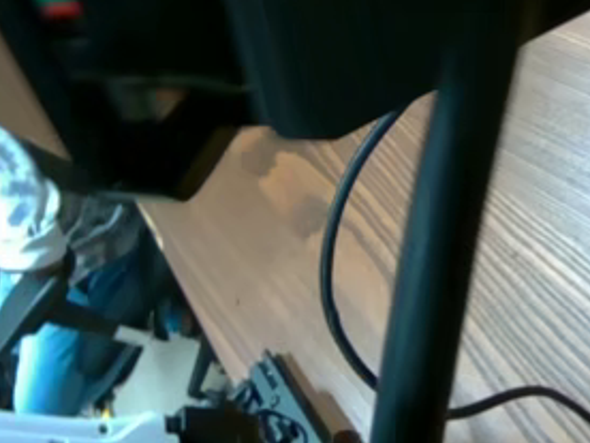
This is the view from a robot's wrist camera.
Depth to pixel x=264, y=108, please.
a) 6.9 cm
b) 36.0 cm
c) 20.8 cm
d) 12.0 cm
=> a
is pixel x=118, y=352 closer than 300 cm to the camera
a) No
b) Yes
=> b
what is distance between pixel x=246, y=35 and pixel x=272, y=426
a) 12.5 cm
b) 20.1 cm
c) 52.4 cm
d) 32.5 cm
=> c
